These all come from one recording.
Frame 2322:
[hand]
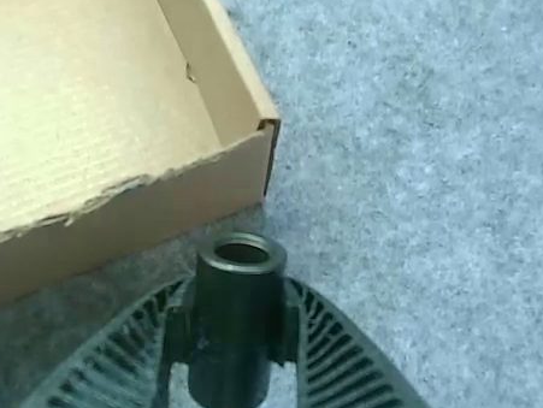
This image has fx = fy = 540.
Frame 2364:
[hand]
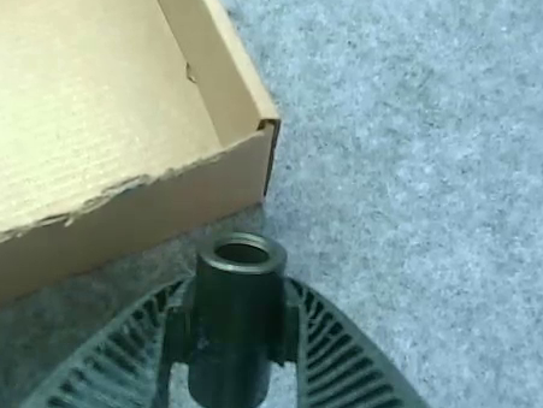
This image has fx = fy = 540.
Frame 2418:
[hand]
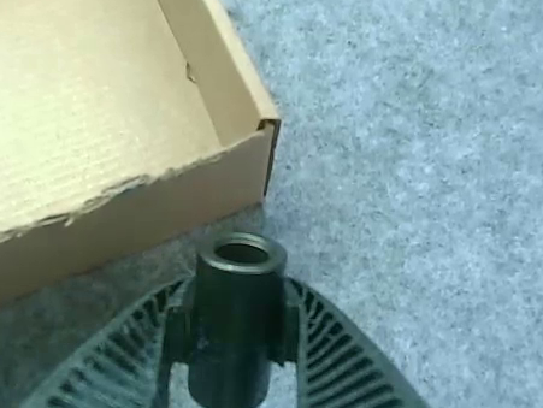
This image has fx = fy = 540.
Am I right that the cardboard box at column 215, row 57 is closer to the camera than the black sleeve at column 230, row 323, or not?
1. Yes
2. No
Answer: 2.
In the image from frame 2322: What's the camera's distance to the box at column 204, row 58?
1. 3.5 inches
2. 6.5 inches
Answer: 2.
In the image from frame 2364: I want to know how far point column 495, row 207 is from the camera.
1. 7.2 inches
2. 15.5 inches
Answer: 1.
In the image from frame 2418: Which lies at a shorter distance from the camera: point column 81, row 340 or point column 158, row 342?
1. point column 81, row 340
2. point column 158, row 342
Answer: 2.
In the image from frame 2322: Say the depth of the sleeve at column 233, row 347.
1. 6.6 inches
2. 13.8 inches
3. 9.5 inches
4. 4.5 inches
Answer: 4.
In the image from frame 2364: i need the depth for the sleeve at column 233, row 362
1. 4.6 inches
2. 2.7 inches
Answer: 1.
